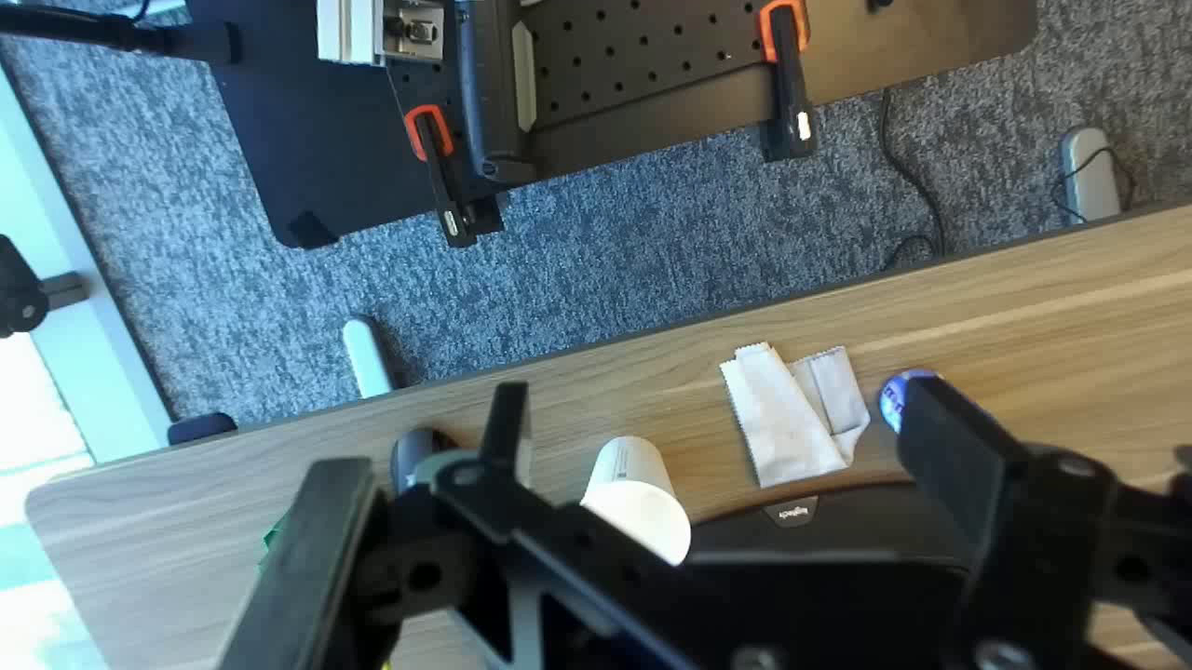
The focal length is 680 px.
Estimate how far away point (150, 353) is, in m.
1.399
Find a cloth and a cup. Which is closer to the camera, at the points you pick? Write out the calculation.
Cloth: pixel (801, 408), depth ≈ 56.7 cm
Cup: pixel (630, 501), depth ≈ 49.5 cm
Comparison: 49.5 < 56.7
Answer: cup
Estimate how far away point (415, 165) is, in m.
0.535
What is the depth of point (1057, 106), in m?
1.168
